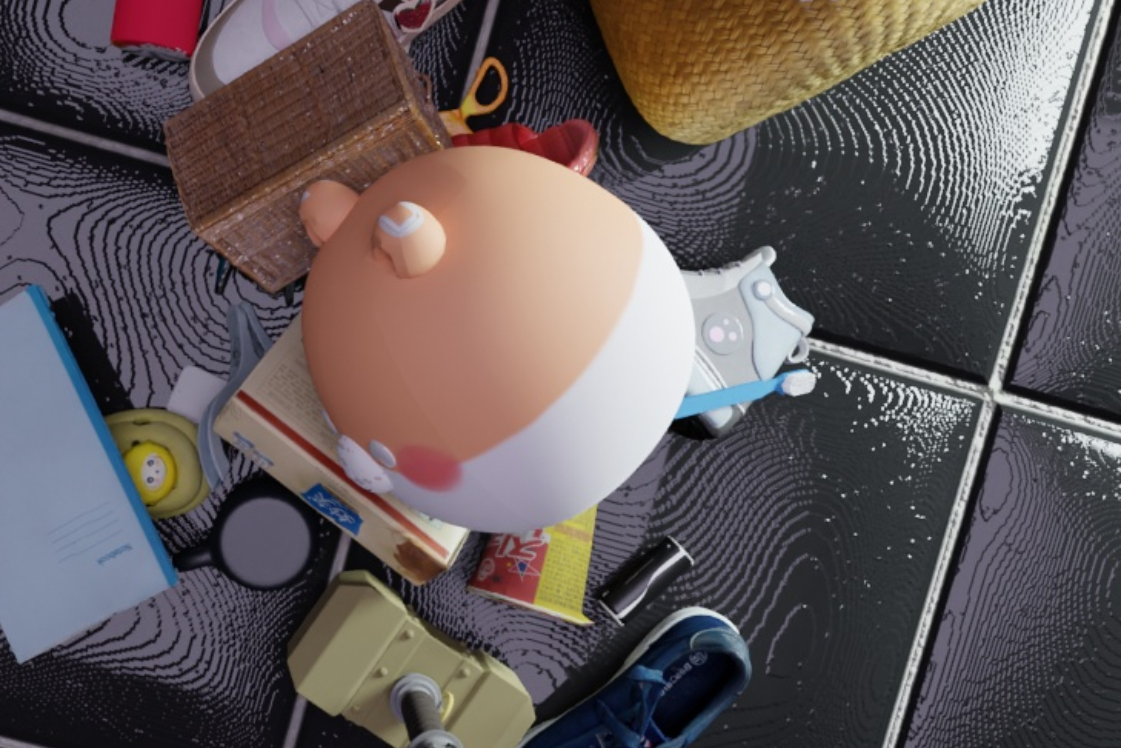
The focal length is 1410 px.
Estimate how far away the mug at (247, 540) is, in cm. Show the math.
Endpoints: (263, 475), (181, 571)
Actual span ≈ 10.1 cm
Span in the image = √((263 - 181)² + (571 - 475)²) = 126 px
Depth = focal length · actual span / span in the image = 1410 · 10.1 / 126 = 113.0 cm
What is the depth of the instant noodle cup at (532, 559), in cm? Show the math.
Endpoints: (468, 582), (587, 581)
Actual span ≈ 9.6 cm
Span in the image = √((587 - 468)² + (582 - 581)²) = 119 px
Depth = focal length · actual span / span in the image = 1410 · 9.6 / 119 = 113.7 cm
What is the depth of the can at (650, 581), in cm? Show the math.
Endpoints: (604, 612), (683, 546)
Actual span ≈ 8.6 cm
Span in the image = √((683 - 604)² + (612 - 546)²) = 103 px
Depth = focal length · actual span / span in the image = 1410 · 8.6 / 103 = 117.7 cm
